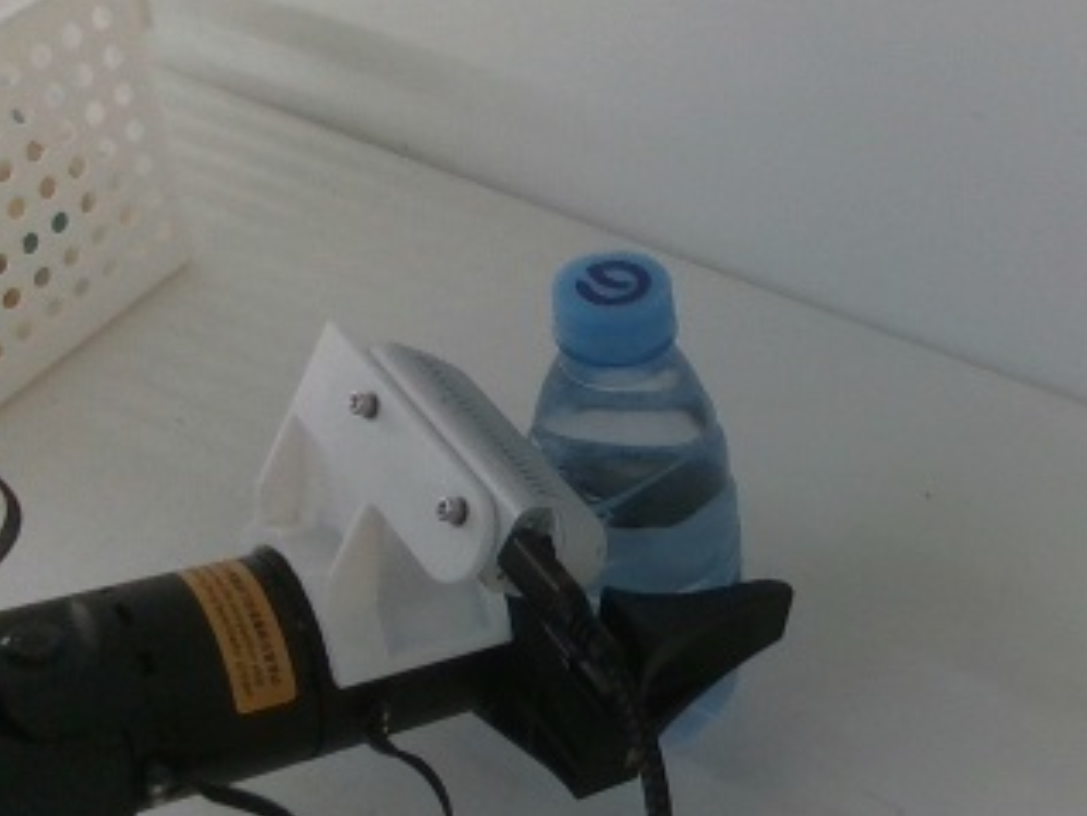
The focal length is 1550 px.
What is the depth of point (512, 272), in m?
0.69
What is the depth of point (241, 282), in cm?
67.5
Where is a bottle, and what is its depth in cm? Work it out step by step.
Location: (629, 437)
Edge pixels: (568, 266), (682, 590)
Apparent span = sqrt((682 - 568)^2 + (590 - 266)^2) = 343 px
Real span ≈ 10.0 cm
Distance = focal length * real span / apparent span = 1550 * 10.0 / 343 = 45.2 cm
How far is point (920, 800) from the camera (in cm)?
49.4
